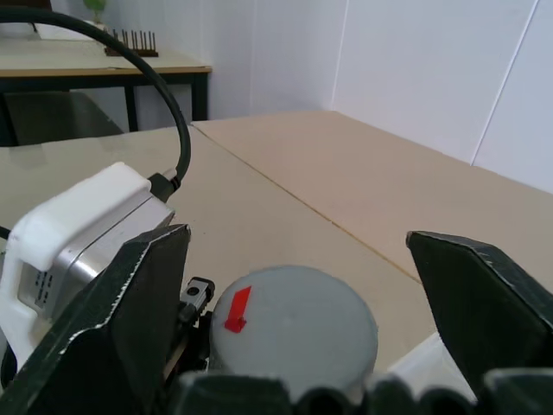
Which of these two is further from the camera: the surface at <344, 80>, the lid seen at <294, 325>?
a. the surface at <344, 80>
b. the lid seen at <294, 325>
a.
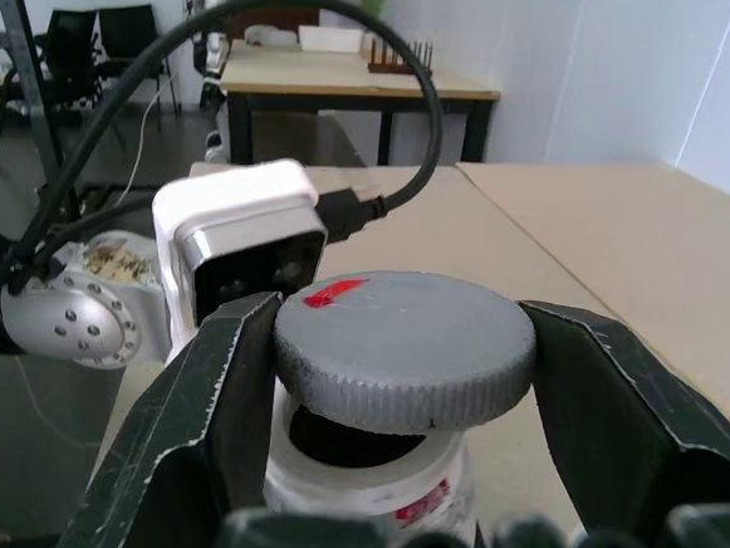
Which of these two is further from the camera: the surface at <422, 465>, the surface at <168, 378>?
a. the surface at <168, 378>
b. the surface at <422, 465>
b.
